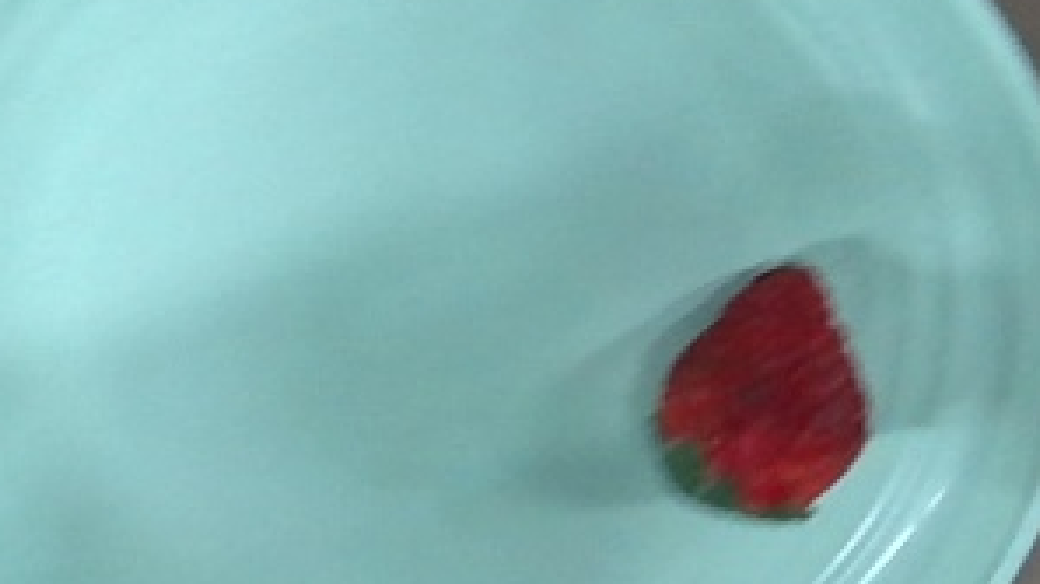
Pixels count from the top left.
**Question:** Judging by the image, how wide do you think the red strawberry seen at (761, 407) is in cm? Number only.
**Answer:** 3.3

**Question:** How much distance separates the camera from the plate seen at (264, 183) in cm? Number only.
**Answer:** 21.1

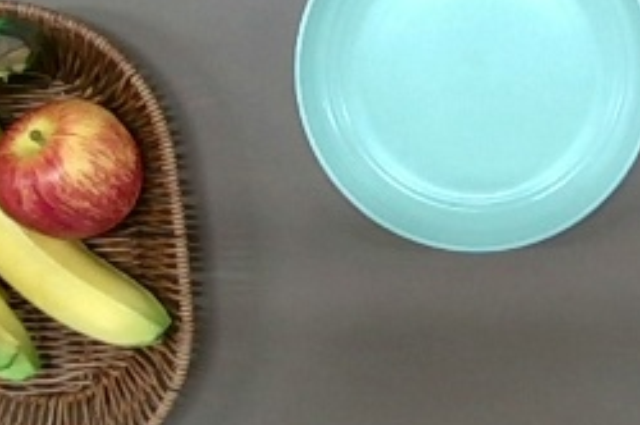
**Question:** Judging by the image, how wide do you think the red-yellow apple seen at (65, 165) is in cm? Number only.
**Answer:** 7.5

**Question:** How much distance separates the camera from the brown wicker basket seen at (101, 392) in cm? Number only.
**Answer:** 58.8

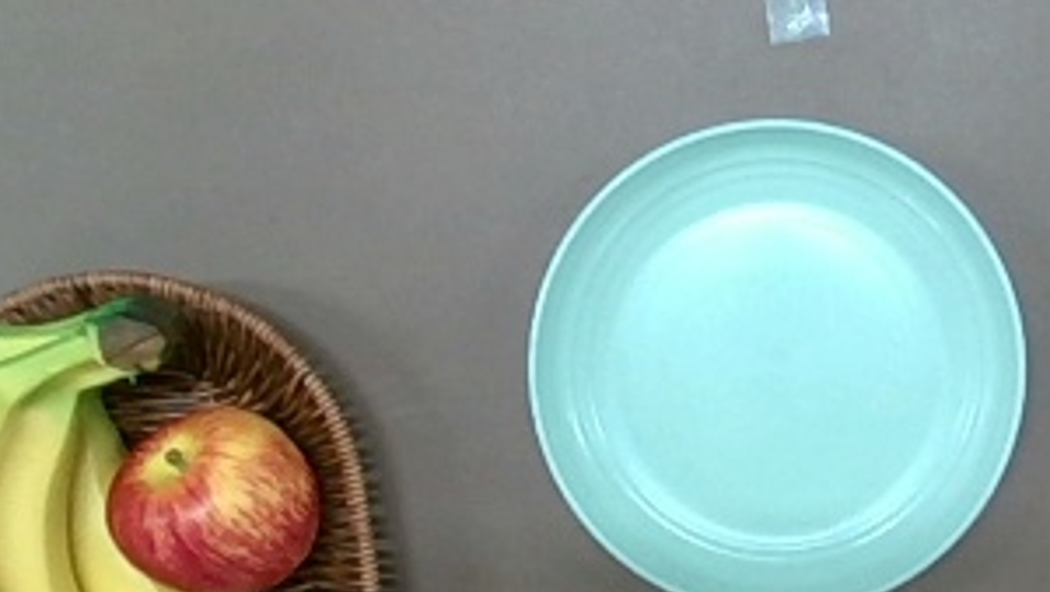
**Question:** How much distance separates the camera from the plate seen at (775, 327) in cm? Number only.
**Answer:** 55.5

